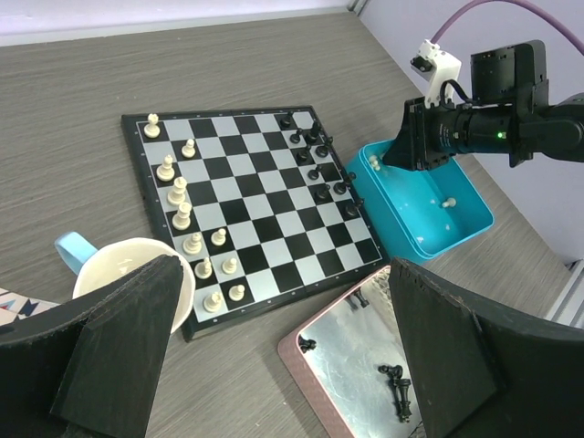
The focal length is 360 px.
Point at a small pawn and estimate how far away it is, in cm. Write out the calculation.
Location: (151, 130)
Opposite edges: (152, 114), (152, 138)
Apparent size = 138 - 114 = 24 px
Actual size ~ 2.8 cm
Depth = focal length * actual size / apparent size = 360 * 2.8 / 24 = 42.0 cm
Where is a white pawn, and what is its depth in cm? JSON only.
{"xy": [181, 219], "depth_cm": 38.7}
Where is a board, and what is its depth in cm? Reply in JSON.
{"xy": [295, 242], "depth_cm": 44.5}
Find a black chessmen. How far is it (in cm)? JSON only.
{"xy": [315, 172], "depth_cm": 49.7}
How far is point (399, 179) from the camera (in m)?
0.596
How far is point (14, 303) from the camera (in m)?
0.318
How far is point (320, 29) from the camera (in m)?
0.715
